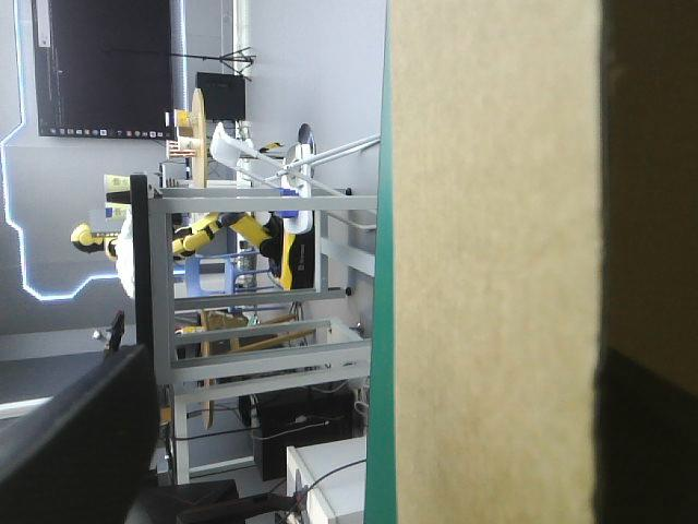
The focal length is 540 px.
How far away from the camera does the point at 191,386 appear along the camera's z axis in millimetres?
1839

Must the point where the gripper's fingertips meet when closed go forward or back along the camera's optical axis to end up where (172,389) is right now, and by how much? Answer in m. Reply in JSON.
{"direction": "forward", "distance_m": 1.658}

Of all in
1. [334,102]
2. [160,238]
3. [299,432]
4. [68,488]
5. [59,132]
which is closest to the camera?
[68,488]

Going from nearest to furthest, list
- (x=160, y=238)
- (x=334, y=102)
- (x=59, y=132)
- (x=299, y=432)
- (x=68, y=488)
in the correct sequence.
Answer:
(x=68, y=488), (x=160, y=238), (x=299, y=432), (x=334, y=102), (x=59, y=132)

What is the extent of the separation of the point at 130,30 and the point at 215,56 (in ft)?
2.323

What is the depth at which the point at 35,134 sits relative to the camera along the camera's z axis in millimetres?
4466

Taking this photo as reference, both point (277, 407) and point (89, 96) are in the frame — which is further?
point (89, 96)

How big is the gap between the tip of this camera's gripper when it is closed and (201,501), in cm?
189.7

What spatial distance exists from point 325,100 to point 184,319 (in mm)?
1476

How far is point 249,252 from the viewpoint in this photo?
386.2cm

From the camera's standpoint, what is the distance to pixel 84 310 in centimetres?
471.4

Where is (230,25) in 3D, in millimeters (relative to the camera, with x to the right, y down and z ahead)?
(-1001, -1841, 4770)

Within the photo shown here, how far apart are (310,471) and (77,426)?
175.3 centimetres

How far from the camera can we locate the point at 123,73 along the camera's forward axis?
4594mm

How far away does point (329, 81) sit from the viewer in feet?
8.598

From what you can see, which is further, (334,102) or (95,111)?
(95,111)

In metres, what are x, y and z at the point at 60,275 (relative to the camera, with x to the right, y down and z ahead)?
(-2.414, 0.346, 4.627)

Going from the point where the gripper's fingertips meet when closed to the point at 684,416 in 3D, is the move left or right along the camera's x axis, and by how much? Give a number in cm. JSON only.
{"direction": "right", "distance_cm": 4.9}

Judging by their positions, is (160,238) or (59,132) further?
(59,132)

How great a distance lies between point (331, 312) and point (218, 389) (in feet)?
4.085

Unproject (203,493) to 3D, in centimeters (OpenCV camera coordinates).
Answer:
(-46.7, 85.8, 180.2)

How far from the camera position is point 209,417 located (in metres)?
2.282

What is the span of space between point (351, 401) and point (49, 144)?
363.5 centimetres

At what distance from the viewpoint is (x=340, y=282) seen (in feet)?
9.492

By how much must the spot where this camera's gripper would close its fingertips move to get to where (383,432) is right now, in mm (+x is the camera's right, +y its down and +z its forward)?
(41, 187, 478)

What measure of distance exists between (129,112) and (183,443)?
3482 millimetres

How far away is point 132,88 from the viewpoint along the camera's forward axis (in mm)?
4625
